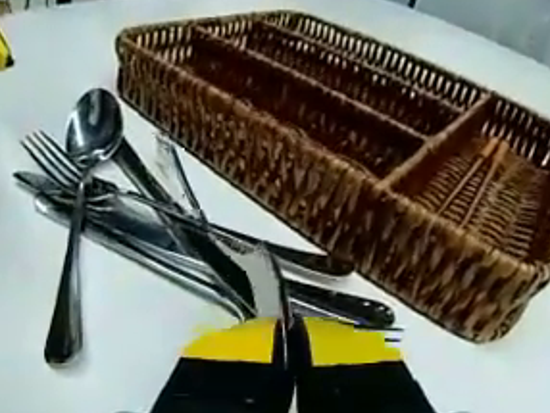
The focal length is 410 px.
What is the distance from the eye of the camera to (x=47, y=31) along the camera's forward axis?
1.446 feet

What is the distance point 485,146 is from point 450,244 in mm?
219

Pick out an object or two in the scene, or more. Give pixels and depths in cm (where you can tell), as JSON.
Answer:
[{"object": "knife", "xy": [266, 287]}, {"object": "wicker tray", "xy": [414, 241], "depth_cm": 18.9}]

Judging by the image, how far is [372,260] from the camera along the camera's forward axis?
21.1cm

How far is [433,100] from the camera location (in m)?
0.32

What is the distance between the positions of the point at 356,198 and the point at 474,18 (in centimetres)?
105.6

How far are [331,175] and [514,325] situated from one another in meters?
0.13

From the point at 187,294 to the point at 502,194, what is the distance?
25.7 cm

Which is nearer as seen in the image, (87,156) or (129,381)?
(129,381)

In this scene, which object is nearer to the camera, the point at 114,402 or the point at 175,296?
the point at 114,402

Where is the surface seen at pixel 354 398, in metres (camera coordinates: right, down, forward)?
(0.016, 0.041, 0.077)

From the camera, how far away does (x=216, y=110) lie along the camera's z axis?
9.78 inches

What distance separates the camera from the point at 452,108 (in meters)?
0.31

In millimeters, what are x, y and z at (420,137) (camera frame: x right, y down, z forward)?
(96, -44, 254)

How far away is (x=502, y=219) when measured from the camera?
27.0cm

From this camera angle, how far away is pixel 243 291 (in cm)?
19.1

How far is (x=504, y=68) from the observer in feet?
2.31
